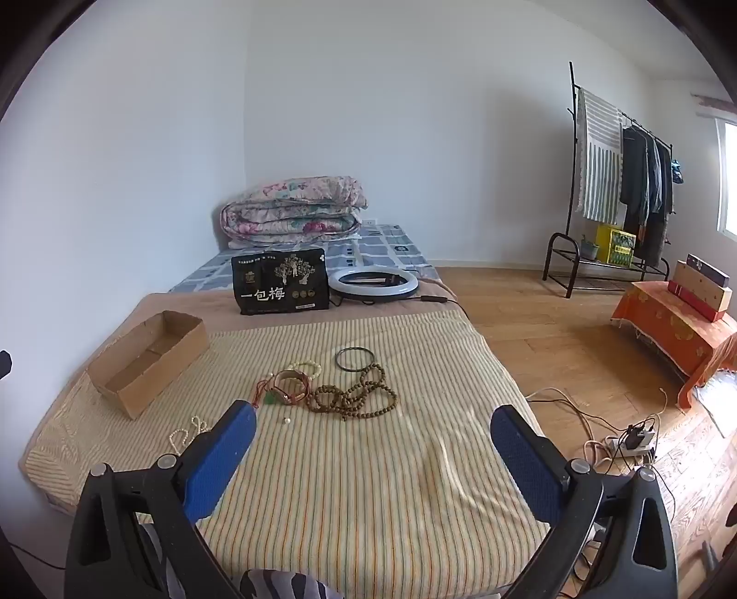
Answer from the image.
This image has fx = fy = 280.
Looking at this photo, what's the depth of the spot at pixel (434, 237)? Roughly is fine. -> Around 190 centimetres.
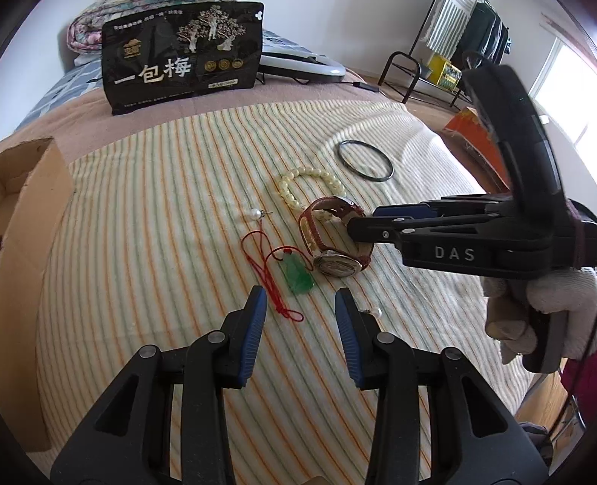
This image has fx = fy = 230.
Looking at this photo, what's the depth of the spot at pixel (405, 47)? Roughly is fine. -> Around 143 centimetres.
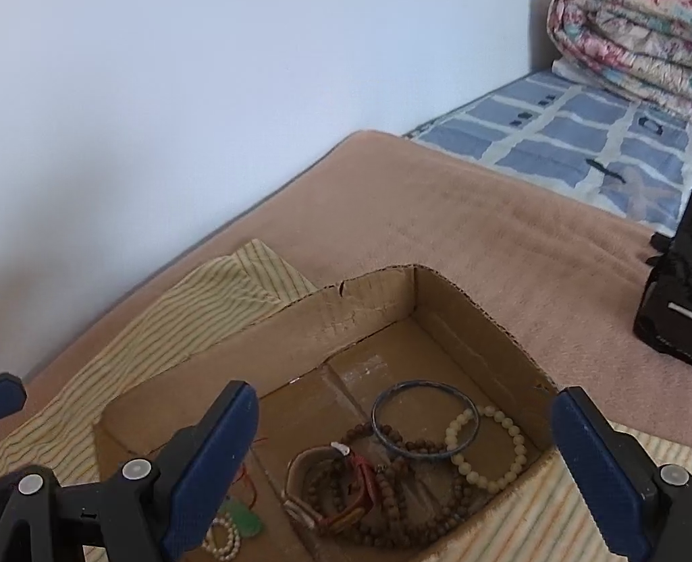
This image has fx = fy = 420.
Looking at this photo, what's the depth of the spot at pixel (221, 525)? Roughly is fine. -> Around 23 centimetres.
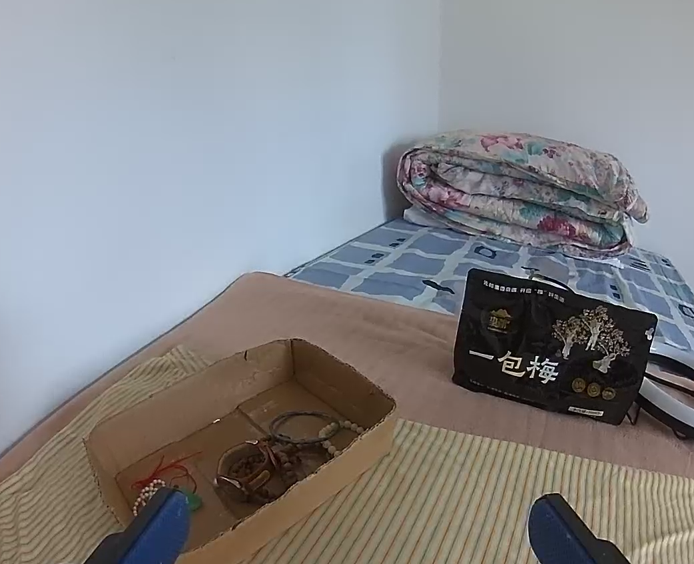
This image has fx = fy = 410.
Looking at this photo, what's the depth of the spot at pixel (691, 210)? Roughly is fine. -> Around 118 centimetres.
